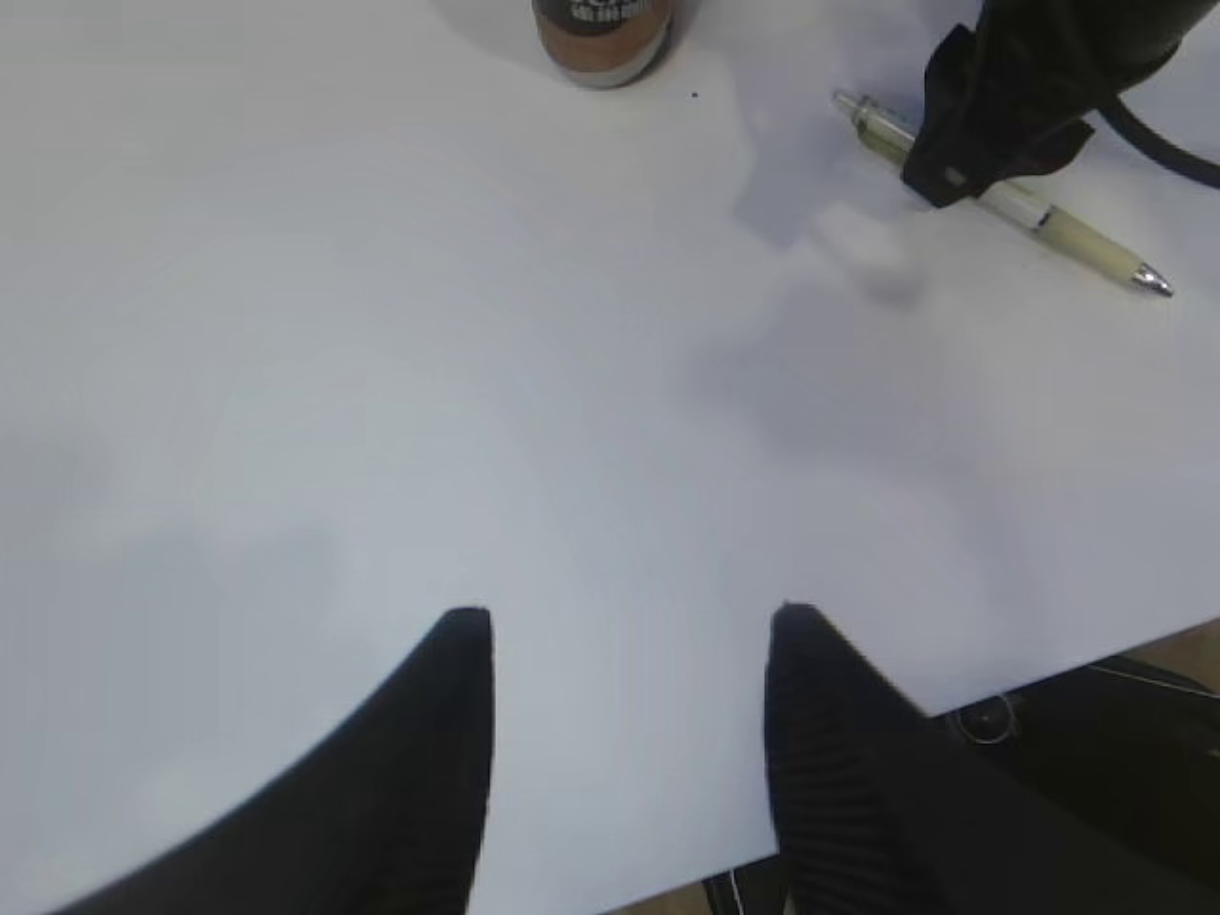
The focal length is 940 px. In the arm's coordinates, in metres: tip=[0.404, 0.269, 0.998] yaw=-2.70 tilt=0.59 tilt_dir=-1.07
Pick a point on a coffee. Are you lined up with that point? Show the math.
Coffee: pixel (603, 42)
Where the gripper would land: (639, 652)
Gap right in the picture ≈ -0.015 m
Gap up in the picture ≈ 0.219 m
Picture right, in the arm's axes = (cos(yaw), sin(yaw)) = (cos(-2.70), sin(-2.70)) = (-0.904, -0.427)
Picture up, in the arm's axes = (-sin(yaw), cos(yaw)) = (0.427, -0.904)
Move = gap right × picture right + gap up × picture up = -0.015 × (-0.904, -0.427) + 0.219 × (0.427, -0.904) = (0.107, -0.192) m
Goal = tip + move = (0.404, 0.269) + (0.107, -0.192) = (0.511, 0.077) m
Distance to move = √(0.107² + (-0.192)²) = 0.220 m
Lined up (within 0.02 m)? 0.220 ≥ 0.02, so no
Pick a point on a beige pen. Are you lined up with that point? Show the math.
Beige pen: pixel (879, 128)
Where the gripper would land: (639, 652)
Gap right in the picture ≈ 0.093 m
Gap up in the picture ≈ 0.202 m
Picture right, in the arm's axes = (cos(yaw), sin(yaw)) = (cos(-2.70), sin(-2.70)) = (-0.904, -0.427)
Picture up, in the arm's axes = (-sin(yaw), cos(yaw)) = (0.427, -0.904)
Move = gap right × picture right + gap up × picture up = 0.093 × (-0.904, -0.427) + 0.202 × (0.427, -0.904) = (0.002, -0.222) m
Goal = tip + move = (0.404, 0.269) + (0.002, -0.222) = (0.406, 0.047) m
Distance to move = √(0.002² + (-0.222)²) = 0.222 m
Lined up (within 0.02 m)? 0.222 ≥ 0.02, so no
